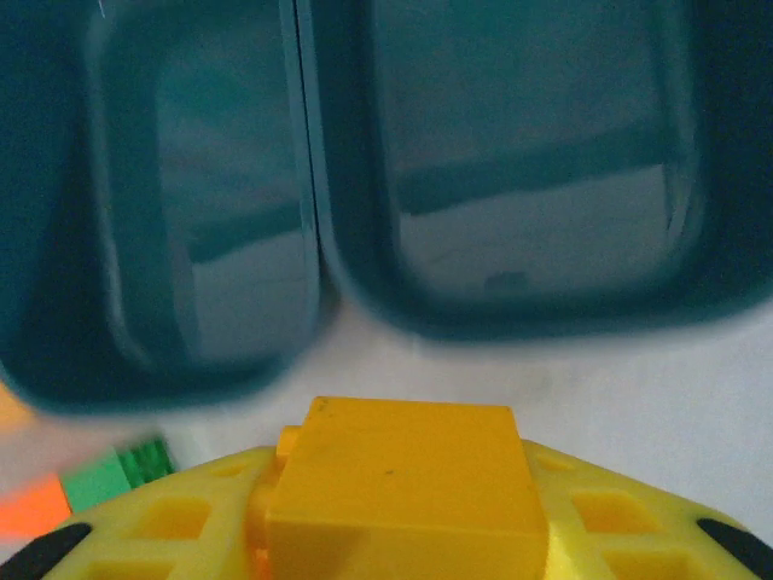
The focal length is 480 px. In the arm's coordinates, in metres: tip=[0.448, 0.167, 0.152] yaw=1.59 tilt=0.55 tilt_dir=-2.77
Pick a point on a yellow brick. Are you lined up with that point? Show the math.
Yellow brick: at (405, 483)
Spot straight below the gripper: (388, 470)
Gap right in the picture ≈ 0.007 m
Gap up in the picture ≈ 0.007 m, ignoring height (the point only appears below the landing spot because of the viewpoint)
Picture right, in the arm's axes = (cos(yaw), sin(yaw)) = (cos(1.59), sin(1.59)) = (-0.019, 1.000)
Picture up, in the arm's axes = (-sin(yaw), cos(yaw)) = (-1.000, -0.019)
Move = gap right × picture right + gap up × picture up = 0.007 × (-0.019, 1.000) + 0.007 × (-1.000, -0.019) = (-0.007, 0.007) m
Goal = tip + move = (0.448, 0.167) + (-0.007, 0.007) = (0.441, 0.174) m
Distance to move = √((-0.007)² + 0.007²) = 0.010 m
Lined up (within 0.02 m)? 0.010 < 0.02, so yes
